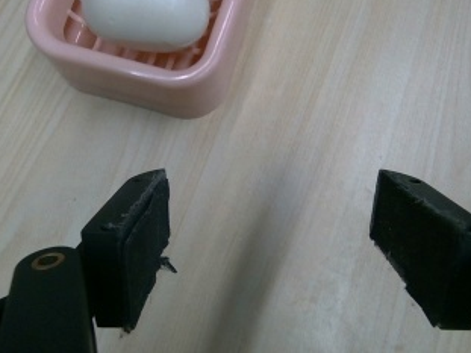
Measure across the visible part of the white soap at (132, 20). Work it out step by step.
True span: about 4.8 cm
Edges: (85, 20), (208, 20)
Span in the image = 208 - 85 = 123 px
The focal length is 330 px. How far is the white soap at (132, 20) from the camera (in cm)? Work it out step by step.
Depth = focal length * true span / span in the image = 330 * 4.8 / 123 = 12.9 cm
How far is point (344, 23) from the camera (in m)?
0.175
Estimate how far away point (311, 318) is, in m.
0.149
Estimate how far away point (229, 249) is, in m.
0.152
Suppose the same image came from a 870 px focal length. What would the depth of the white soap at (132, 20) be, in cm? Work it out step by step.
Depth = focal length * true span / span in the image = 870 * 4.8 / 123 = 34.0 cm
